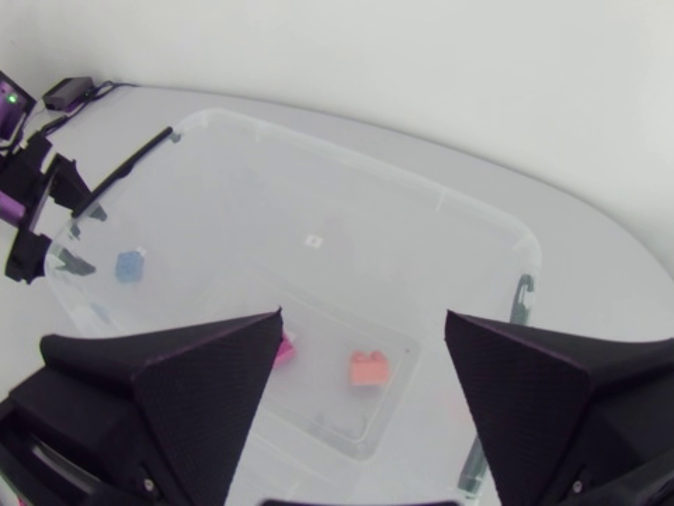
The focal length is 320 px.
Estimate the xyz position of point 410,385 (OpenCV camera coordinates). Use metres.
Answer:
(0.069, 0.129, 0.285)

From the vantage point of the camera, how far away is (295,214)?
10.47 inches

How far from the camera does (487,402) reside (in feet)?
0.24

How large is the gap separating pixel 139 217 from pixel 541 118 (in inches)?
21.21

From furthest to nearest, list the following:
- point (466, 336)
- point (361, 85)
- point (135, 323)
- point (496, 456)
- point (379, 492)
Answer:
point (361, 85)
point (135, 323)
point (379, 492)
point (466, 336)
point (496, 456)

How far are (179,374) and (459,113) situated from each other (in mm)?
523

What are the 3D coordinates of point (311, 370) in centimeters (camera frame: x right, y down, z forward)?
(-2.6, 11.3, 29.4)

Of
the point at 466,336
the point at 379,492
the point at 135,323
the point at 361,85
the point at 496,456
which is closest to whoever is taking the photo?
the point at 496,456

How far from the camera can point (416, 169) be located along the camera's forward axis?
45.8 cm

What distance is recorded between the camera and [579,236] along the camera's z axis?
0.40 metres

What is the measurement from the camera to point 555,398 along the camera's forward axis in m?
0.05

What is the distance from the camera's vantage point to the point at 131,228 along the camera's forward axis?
22.0 centimetres

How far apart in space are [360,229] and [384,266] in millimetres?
41

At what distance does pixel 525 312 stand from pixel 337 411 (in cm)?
19.4

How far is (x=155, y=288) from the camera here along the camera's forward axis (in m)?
0.34

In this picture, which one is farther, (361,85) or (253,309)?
(361,85)

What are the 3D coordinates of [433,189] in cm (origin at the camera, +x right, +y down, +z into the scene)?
(6.0, -4.0, 19.2)

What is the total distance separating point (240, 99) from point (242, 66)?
0.225ft

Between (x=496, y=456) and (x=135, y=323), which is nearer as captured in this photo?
(x=496, y=456)

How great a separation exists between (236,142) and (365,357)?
0.23m

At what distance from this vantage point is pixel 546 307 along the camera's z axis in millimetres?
330

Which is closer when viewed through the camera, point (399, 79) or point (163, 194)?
point (163, 194)

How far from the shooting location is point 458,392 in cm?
27.9
